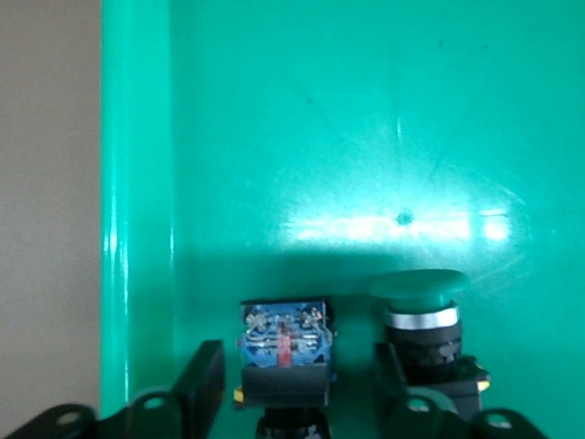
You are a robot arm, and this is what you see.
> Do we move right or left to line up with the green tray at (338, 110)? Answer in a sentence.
To center on the green tray, the arm must translate right.
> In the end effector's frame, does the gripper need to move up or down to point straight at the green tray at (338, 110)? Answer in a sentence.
For pointing at the green tray at (338, 110), the required vertical shift in the gripper frame is up.
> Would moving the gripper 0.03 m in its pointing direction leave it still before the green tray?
Yes.
